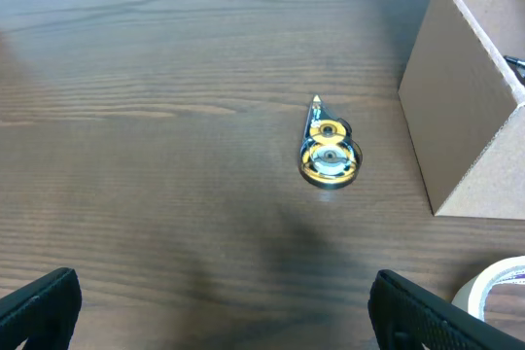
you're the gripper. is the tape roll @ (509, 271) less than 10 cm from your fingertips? No
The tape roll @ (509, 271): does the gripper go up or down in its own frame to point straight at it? Down
